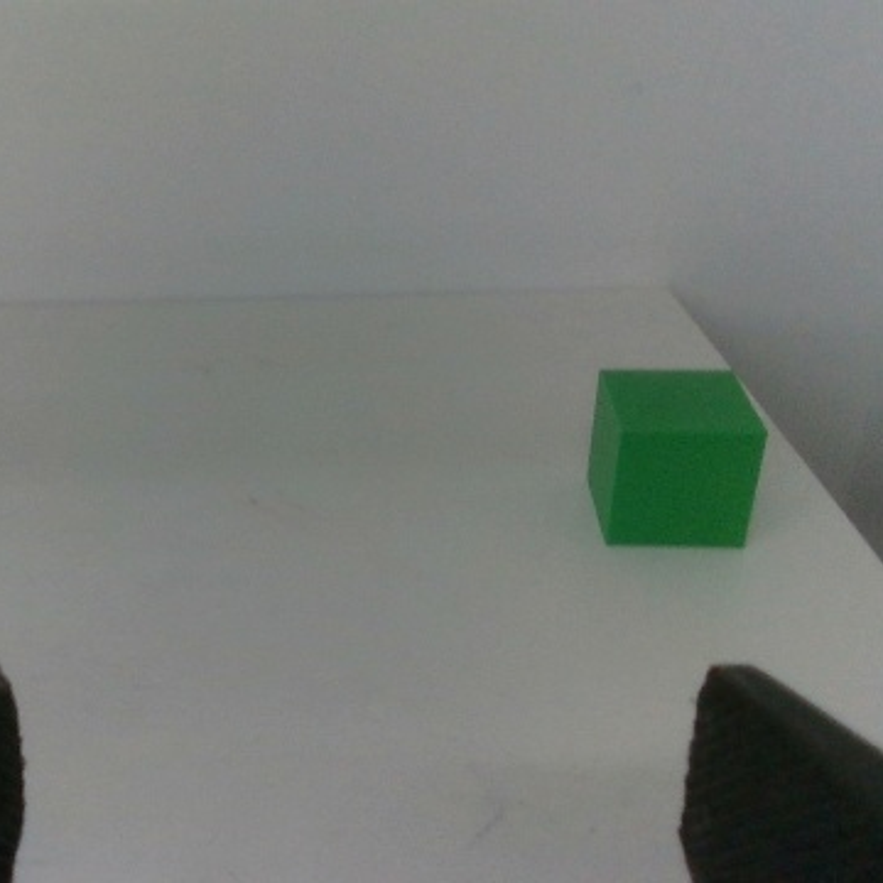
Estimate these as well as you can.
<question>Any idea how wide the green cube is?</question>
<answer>~62mm</answer>
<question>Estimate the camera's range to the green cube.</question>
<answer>~399mm</answer>
